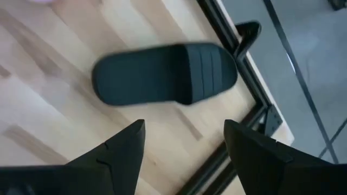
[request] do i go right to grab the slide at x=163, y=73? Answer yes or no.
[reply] no
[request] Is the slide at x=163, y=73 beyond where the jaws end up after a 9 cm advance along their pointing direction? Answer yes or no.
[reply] yes
